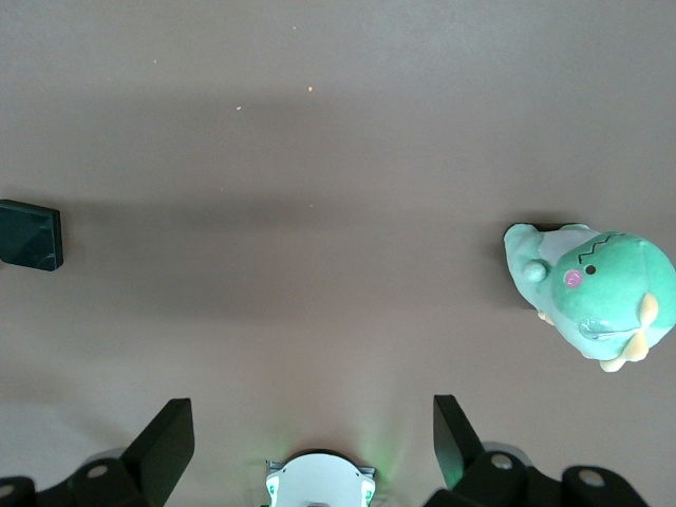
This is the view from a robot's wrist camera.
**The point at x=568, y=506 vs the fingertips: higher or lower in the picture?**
lower

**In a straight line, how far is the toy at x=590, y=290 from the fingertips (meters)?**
0.311

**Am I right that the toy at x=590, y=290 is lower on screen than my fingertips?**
no

